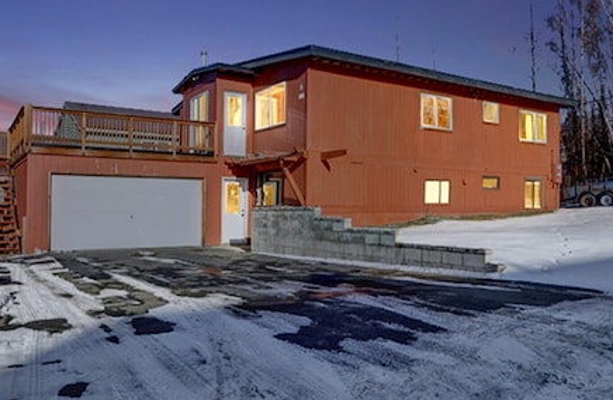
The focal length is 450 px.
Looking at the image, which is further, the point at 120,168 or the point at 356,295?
the point at 120,168

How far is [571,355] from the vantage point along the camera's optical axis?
416 cm

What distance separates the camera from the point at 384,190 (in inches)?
600

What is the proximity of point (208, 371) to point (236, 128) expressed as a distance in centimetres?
1280

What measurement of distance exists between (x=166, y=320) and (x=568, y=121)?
119 ft

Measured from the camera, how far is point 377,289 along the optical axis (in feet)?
23.8

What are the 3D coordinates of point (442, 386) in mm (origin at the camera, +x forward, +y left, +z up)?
(3390, -937, -1311)

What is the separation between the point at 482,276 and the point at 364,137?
23.8ft

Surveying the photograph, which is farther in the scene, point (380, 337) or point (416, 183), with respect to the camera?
point (416, 183)

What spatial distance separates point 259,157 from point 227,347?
10.5 meters

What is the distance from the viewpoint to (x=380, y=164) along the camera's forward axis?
49.6 feet

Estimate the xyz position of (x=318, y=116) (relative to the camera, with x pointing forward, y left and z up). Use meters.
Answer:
(13.70, -0.32, 2.56)

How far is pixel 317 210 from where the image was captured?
12.1 meters

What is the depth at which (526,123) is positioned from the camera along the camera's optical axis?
64.6 ft

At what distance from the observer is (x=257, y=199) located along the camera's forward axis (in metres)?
16.0

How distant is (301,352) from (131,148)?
11497mm

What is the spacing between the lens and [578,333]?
485 cm

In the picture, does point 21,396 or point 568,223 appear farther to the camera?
point 568,223

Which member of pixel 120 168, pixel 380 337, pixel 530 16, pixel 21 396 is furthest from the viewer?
pixel 530 16

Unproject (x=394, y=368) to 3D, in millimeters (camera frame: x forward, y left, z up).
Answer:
(3722, -671, -1318)

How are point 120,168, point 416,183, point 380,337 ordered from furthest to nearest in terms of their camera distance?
point 416,183 > point 120,168 > point 380,337

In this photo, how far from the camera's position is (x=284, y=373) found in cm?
356

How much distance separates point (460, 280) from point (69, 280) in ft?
22.6
